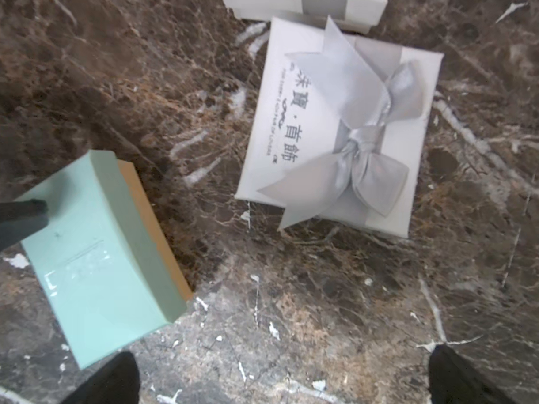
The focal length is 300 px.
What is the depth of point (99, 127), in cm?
16.5
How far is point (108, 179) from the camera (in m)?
0.133
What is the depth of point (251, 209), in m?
0.161
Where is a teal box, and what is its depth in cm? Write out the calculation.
Location: (114, 297)
Opposite edges: (55, 173), (135, 340)
Apparent size = √((135 − 55)² + (340 − 173)²) = 185 px
Real size ≈ 7.7 cm
Depth = focal length × real size ÷ apparent size = 300 × 7.7 ÷ 185 = 12.5 cm
